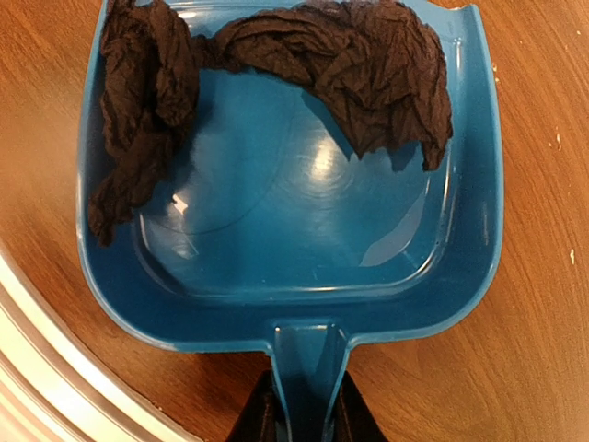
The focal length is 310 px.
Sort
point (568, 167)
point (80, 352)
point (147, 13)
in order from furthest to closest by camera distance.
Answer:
point (568, 167), point (80, 352), point (147, 13)

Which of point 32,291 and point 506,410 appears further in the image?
point 506,410

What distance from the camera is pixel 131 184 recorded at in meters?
0.070

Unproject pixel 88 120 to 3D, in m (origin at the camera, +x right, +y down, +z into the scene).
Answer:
(-0.053, -0.025, 0.064)

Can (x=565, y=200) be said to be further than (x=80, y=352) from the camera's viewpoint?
Yes

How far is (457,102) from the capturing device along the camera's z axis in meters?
0.093

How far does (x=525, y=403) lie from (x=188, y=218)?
203mm

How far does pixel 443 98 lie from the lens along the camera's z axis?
0.077 metres

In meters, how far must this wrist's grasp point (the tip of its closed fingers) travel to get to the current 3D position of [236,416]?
0.032

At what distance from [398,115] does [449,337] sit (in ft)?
0.286

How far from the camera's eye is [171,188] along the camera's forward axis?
0.282 feet

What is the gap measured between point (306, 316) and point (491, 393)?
12.0 centimetres

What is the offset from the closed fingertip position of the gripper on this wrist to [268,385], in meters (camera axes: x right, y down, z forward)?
(-0.009, -0.013, -0.021)

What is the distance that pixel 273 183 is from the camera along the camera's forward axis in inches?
3.56

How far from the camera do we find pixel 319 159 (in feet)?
0.298

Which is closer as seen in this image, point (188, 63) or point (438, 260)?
point (188, 63)

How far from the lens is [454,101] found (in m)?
0.093

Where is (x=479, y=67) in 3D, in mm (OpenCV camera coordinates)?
(61, -51, 85)

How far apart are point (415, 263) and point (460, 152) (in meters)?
0.041

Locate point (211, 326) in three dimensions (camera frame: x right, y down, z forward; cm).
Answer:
(-2.3, 2.8, 7.5)

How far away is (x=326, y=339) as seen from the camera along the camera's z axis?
74mm

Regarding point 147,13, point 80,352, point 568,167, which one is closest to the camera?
point 147,13

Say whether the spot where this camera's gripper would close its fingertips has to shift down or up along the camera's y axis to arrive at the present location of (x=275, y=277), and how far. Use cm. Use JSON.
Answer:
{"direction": "up", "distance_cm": 3.7}

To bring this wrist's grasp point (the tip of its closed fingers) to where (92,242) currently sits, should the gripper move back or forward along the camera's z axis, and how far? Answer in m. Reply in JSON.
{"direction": "back", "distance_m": 0.026}

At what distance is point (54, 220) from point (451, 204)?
0.437ft

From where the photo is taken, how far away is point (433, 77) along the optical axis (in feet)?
0.246

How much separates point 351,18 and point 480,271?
82 millimetres
